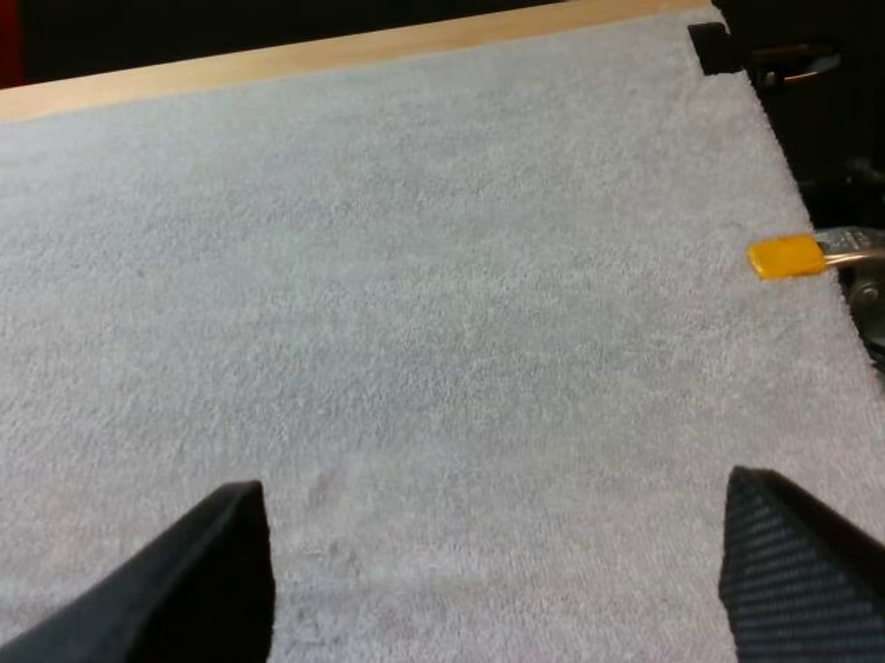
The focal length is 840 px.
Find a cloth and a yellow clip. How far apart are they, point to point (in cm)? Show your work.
Cloth: at (444, 297), depth ≈ 45.1 cm
Yellow clip: at (781, 256), depth ≈ 43.2 cm
Gap across the image ≈ 17.3 cm
Depth gap = 45.1 - 43.2 = 1.9 cm
Distance = √(gap across the image² + depth gap²) = √(17.3² + 1.9²) = 17.4 cm
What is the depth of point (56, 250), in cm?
53.7
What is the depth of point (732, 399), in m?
0.376
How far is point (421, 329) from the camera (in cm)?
43.6
